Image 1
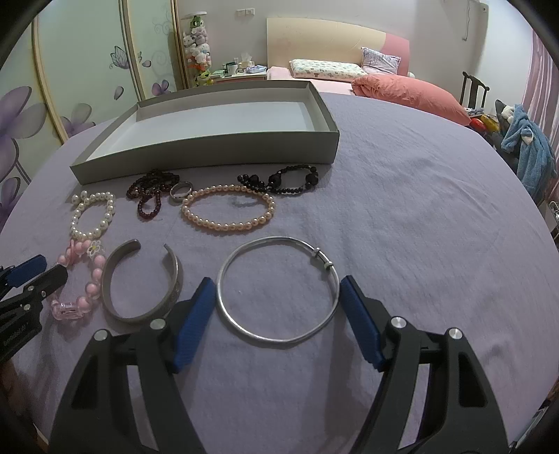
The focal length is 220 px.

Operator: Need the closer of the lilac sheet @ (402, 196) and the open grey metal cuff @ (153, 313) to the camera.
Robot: open grey metal cuff
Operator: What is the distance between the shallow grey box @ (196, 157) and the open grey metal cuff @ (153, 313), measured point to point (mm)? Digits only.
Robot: 139
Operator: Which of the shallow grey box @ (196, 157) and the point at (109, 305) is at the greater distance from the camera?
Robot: shallow grey box @ (196, 157)
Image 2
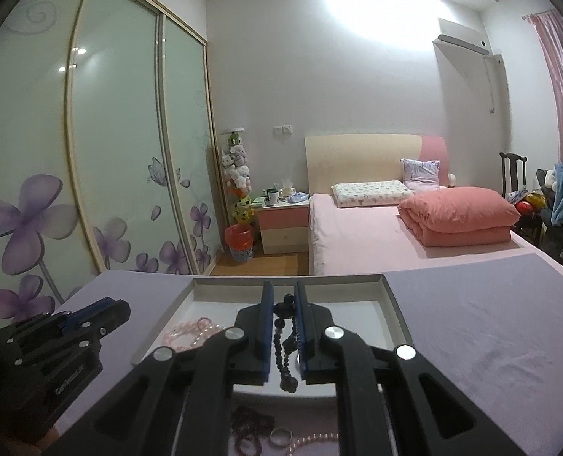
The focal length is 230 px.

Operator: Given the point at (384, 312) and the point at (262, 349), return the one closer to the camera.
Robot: point at (262, 349)
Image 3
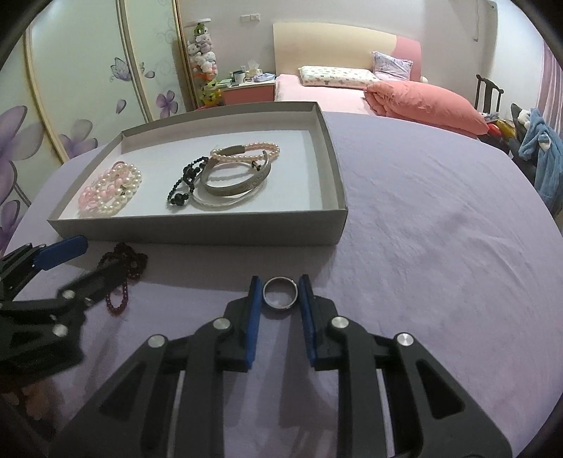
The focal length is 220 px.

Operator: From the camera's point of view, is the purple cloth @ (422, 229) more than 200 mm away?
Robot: No
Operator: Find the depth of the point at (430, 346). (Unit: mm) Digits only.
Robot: 93
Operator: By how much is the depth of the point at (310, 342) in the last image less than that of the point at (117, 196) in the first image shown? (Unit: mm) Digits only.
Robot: 100
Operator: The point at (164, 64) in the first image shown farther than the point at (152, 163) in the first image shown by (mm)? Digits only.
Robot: 1073
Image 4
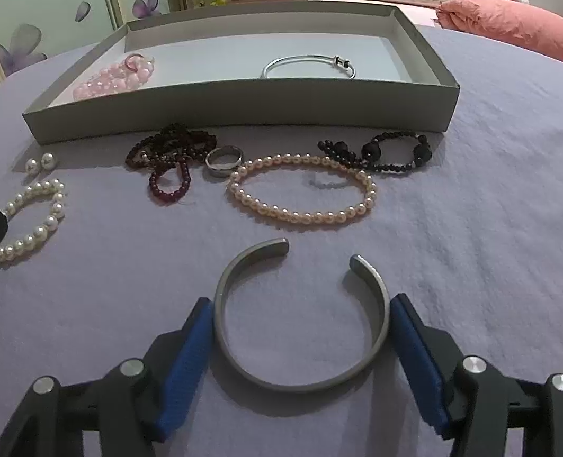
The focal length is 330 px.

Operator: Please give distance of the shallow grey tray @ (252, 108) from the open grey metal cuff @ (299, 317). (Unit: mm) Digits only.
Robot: 126
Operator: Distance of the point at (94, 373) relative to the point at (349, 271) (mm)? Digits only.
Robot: 117
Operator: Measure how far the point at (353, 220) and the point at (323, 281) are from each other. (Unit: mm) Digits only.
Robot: 35
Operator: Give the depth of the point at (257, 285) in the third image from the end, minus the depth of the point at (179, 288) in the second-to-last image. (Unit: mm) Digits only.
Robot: 243
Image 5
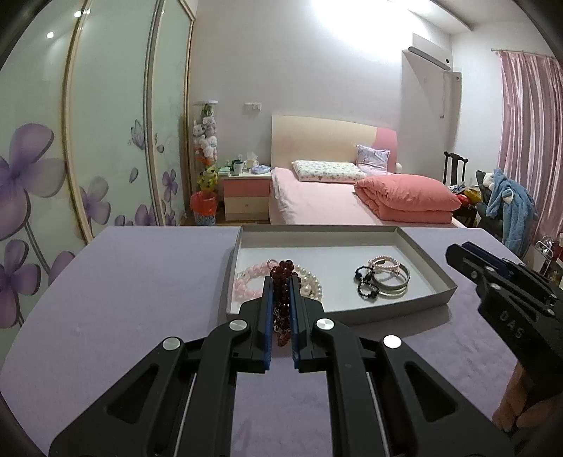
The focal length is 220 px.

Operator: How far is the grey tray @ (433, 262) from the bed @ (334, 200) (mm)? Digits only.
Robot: 1210
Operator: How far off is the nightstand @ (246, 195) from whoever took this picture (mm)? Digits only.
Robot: 1996
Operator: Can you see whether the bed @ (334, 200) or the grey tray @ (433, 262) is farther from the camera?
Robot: bed
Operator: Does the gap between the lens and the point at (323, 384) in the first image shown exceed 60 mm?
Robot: Yes
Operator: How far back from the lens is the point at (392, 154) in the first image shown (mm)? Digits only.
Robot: 212
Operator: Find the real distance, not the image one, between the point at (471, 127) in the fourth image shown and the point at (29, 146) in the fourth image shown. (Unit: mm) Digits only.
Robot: 363
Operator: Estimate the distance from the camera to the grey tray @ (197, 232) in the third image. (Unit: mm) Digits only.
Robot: 137
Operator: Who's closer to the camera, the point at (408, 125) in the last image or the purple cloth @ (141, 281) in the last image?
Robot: purple cloth @ (141, 281) in the last image
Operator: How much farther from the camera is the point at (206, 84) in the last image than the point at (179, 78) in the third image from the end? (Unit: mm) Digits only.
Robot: 279
